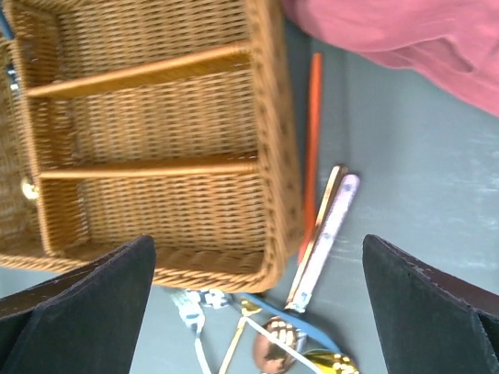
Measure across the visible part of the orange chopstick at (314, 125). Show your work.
Physical size ≈ 16.8 cm
Opposite edges: (306, 247), (319, 52)
Apparent size = √((319 - 306)² + (247 - 52)²) = 195 px
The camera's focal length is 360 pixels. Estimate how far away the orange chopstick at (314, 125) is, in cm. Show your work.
Distance = focal length × physical size / apparent size = 360 × 16.8 / 195 = 31.0 cm
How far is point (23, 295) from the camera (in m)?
0.085
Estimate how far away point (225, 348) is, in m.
0.390
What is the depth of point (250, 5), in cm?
25.1
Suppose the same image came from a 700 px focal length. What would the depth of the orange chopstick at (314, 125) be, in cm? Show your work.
Distance = focal length × physical size / apparent size = 700 × 16.8 / 195 = 60.3 cm
